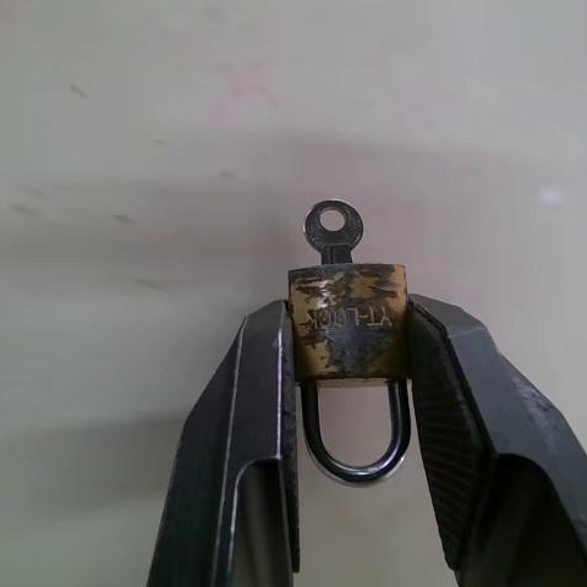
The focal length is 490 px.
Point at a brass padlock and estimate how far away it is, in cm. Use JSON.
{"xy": [347, 305], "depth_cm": 9.1}
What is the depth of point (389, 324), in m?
0.090
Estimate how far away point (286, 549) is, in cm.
6.7
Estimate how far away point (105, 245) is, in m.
0.106
